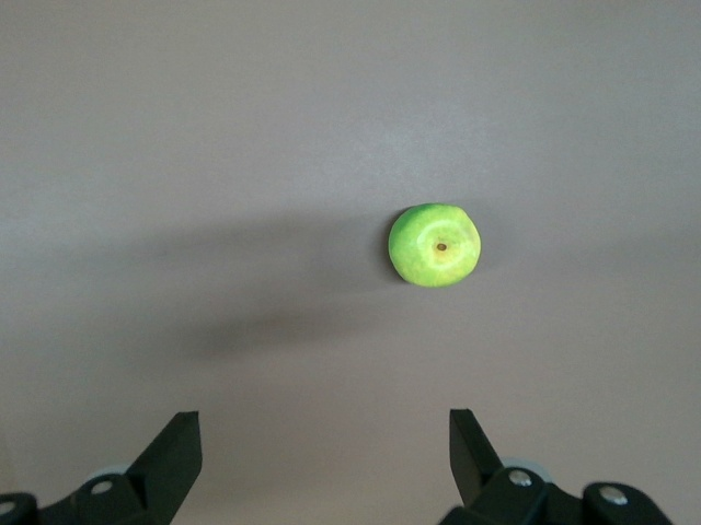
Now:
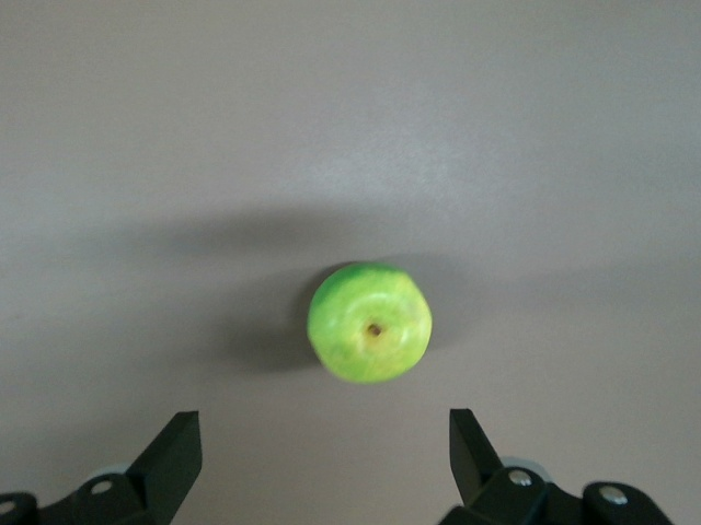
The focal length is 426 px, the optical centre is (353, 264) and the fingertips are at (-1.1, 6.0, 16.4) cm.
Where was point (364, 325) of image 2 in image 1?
[435, 243]
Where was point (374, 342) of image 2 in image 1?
[441, 255]
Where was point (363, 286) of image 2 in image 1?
[434, 214]
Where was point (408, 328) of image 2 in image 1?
[465, 244]
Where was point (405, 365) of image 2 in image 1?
[464, 272]
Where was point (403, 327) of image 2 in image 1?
[462, 244]
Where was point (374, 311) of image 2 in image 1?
[442, 232]
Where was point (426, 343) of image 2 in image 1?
[477, 259]
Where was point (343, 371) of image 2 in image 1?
[419, 277]
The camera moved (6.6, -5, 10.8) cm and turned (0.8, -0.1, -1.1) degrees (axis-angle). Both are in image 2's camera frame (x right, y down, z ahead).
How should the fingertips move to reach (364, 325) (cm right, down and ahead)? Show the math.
Match in image 1: (435, 243)
Lens distortion: small
Corrected for the turn = (435, 243) rotated by (-0.8, 0.1, 1.1) degrees = (436, 251)
Shift in y = 251 - 325 = -74 px
Pixels from centre = 251 - 264 = -13 px
Depth = (focal length * move down - pixels from centre * move ahead) / shift = (426 * (-5) - (-13) * 10.8) / (-74) = (-2130 - (-140.4)) / (-74) = -1989.6 / (-74) = 26.9 cm
Right of the camera = (x - centre x) * depth / focal length = (364 - 353) * 26.9 / 426 = 0.7 cm
Down from the camera = (y - centre y) * depth / focal length = (325 - 264) * 26.9 / 426 = 3.9 cm
Offset = (right, down, depth) - fingertips = (0.7, 3.9, 26.9) - (-1.1, 6.0, 16.4) = (1.8, -2.1, 10.5) cm
Is that point where the fingertips would close? no
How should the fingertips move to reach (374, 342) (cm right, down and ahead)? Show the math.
Match in image 1: (441, 255)
Lens distortion: small
Corrected for the turn = (441, 255) rotated by (-0.8, 0.1, 1.1) degrees = (442, 263)
Shift in y = 263 - 342 = -79 px
Pixels from centre = 263 - 264 = -1 px
Depth = (focal length * move down - pixels from centre * move ahead) / shift = (426 * (-5) - (-1) * 10.8) / (-79) = (-2130 - (-10.8)) / (-79) = -2119.2 / (-79) = 26.8 cm
Right of the camera = (x - centre x) * depth / focal length = (374 - 353) * 26.8 / 426 = 1.3 cm
Down from the camera = (y - centre y) * depth / focal length = (342 - 264) * 26.8 / 426 = 4.9 cm
Offset = (right, down, depth) - fingertips = (1.3, 4.9, 26.8) - (-1.1, 6.0, 16.4) = (2.4, -1.1, 10.4) cm
Is that point where the fingertips would close? no
